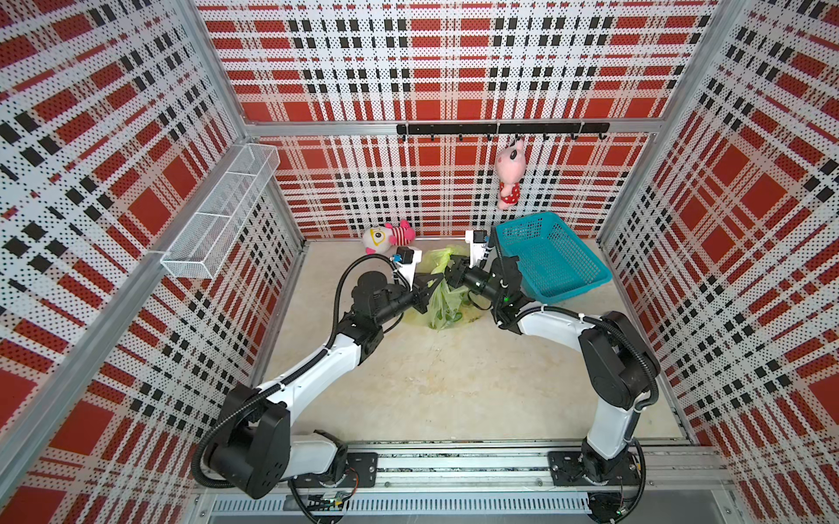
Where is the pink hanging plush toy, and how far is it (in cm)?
(509, 163), 92.1 cm
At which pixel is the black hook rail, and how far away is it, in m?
(572, 129), 0.894 m
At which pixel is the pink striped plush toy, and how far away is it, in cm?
(401, 236), 116.6 cm
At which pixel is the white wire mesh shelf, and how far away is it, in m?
(199, 252), 0.695 m
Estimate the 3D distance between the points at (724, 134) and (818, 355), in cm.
50.2
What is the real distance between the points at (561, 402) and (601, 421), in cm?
27.5
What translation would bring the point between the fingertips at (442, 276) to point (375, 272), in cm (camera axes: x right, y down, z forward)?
-13.5, -0.9, -13.3
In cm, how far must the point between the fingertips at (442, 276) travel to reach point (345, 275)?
22.3
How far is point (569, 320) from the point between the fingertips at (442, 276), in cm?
30.5
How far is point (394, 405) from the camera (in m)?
0.85
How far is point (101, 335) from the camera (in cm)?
51.1
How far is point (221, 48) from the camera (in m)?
0.78
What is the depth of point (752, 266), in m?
0.68
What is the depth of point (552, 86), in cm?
84.9
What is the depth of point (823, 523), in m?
0.56
